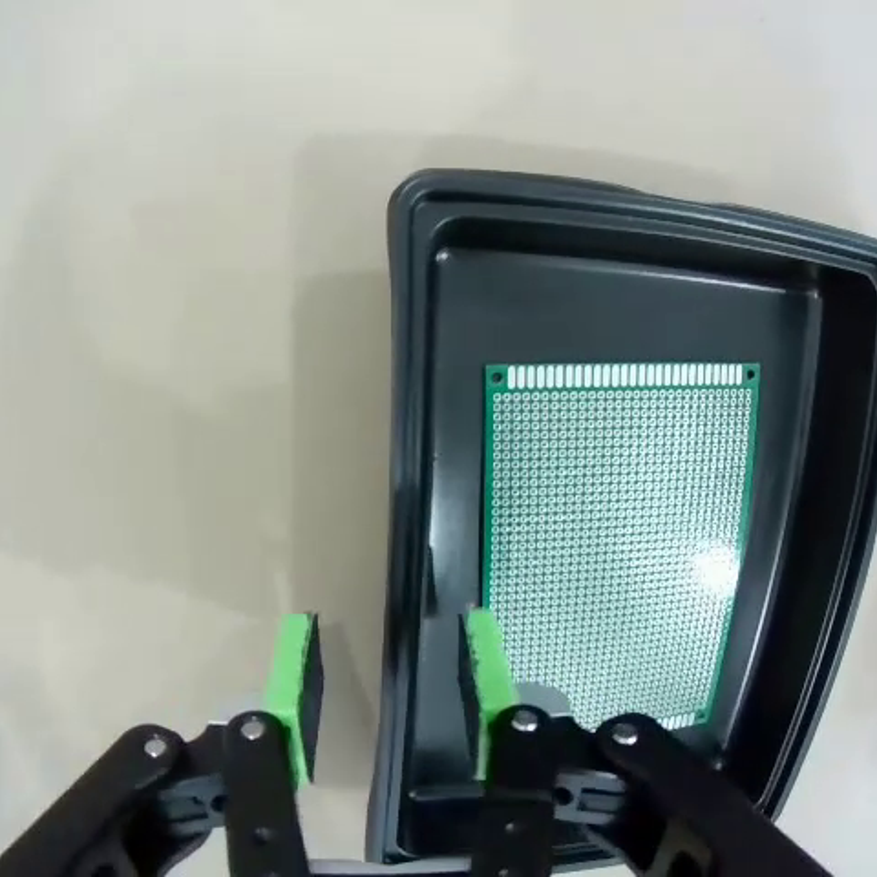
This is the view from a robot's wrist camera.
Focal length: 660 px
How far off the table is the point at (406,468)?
3.9 cm.

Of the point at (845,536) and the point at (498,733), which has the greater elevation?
The point at (498,733).

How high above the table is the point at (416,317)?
3.0 cm.

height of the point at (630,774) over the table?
8.9 cm.

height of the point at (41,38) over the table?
0.0 cm.

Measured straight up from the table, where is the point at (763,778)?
2.3 cm.

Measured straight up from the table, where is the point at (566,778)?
8.5 cm.

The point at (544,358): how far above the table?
0.0 cm.

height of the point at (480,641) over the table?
4.9 cm.

